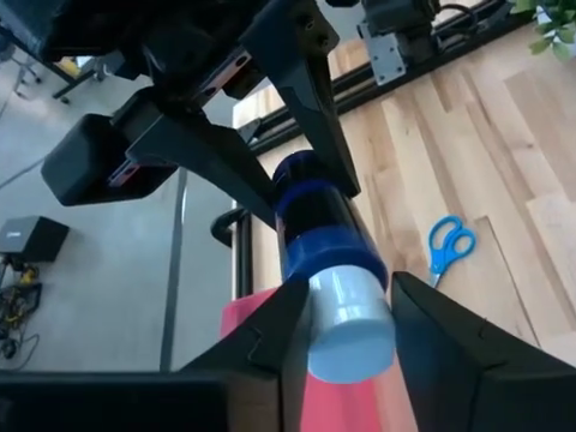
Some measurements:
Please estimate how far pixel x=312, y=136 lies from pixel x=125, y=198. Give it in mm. 118mm
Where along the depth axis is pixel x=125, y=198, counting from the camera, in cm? 21.9cm
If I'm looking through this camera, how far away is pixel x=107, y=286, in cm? 241.7cm
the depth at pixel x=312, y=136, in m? 0.158m
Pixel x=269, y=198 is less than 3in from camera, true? no
